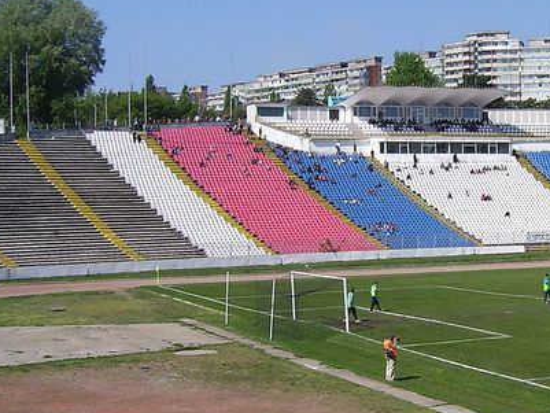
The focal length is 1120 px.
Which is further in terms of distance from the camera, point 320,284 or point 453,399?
point 320,284

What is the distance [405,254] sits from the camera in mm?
72762

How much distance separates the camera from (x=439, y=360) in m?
34.6

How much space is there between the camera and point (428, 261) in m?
71.7

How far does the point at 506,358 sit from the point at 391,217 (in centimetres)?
4502

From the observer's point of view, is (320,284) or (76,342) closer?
(76,342)

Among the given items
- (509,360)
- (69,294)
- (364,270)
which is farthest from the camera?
(364,270)

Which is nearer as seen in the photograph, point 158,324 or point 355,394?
point 355,394

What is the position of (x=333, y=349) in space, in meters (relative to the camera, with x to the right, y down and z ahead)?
(1.97, 4.75, 37.40)

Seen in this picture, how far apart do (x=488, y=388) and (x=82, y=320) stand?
21.2m

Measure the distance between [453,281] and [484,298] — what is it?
8201mm

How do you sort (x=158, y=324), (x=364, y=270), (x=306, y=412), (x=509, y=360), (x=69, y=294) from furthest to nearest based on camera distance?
(x=364, y=270) → (x=69, y=294) → (x=158, y=324) → (x=509, y=360) → (x=306, y=412)

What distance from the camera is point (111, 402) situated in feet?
97.0

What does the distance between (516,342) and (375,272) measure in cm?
2776

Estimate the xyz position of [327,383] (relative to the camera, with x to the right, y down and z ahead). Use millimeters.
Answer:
(1470, 4961, 31514)

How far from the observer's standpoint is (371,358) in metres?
35.0

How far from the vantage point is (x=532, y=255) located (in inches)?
2923

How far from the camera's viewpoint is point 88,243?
69.0 meters

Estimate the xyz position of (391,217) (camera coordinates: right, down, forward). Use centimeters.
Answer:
(829, 80, 7935)

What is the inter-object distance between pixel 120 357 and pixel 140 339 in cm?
407

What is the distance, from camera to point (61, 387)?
3177cm

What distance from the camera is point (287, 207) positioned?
3116 inches

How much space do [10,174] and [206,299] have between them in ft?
90.8
